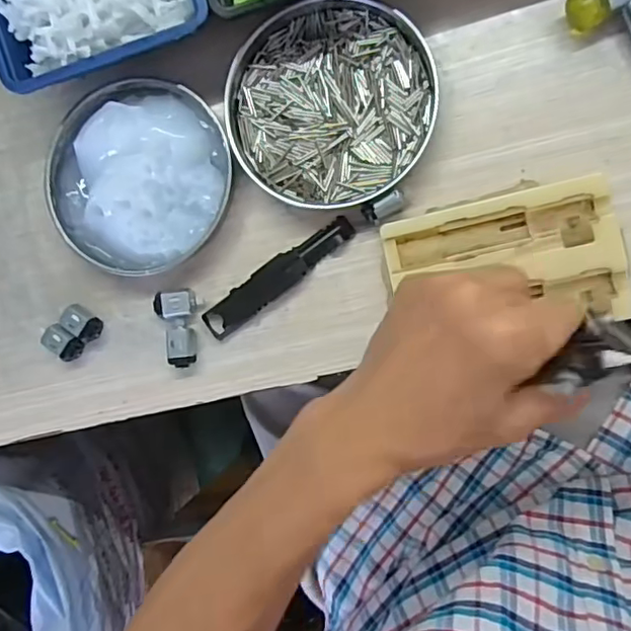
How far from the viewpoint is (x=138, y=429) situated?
790 mm

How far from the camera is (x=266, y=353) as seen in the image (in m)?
0.398

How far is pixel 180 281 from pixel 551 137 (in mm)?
268

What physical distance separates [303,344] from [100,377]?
15.2 cm

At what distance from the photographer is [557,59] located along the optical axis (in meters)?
0.359

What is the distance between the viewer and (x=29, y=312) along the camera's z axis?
422 mm

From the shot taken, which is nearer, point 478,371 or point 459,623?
point 478,371

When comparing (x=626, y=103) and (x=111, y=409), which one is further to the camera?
(x=111, y=409)

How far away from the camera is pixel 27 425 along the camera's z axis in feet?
1.421

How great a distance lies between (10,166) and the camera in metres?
0.432

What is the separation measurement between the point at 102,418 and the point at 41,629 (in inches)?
7.09

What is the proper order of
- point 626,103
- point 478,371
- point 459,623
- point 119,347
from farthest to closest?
point 119,347, point 626,103, point 459,623, point 478,371

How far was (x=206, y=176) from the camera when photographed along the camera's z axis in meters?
0.384

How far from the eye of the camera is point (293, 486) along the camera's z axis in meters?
0.264

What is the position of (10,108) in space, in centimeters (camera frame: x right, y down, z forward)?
(-23.1, -15.7, 42.7)

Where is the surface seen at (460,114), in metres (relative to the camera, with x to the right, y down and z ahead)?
(0.095, -0.133, 0.371)

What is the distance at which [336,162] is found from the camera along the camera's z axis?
1.228 feet

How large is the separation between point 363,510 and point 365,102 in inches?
13.06

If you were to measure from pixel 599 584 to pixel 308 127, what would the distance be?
33.9 cm

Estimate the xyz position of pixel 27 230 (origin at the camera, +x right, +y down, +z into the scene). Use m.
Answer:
(-0.215, -0.064, 0.425)

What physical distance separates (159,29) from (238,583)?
0.325 m

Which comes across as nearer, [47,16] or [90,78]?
[47,16]

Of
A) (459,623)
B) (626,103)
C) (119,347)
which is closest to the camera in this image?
(459,623)
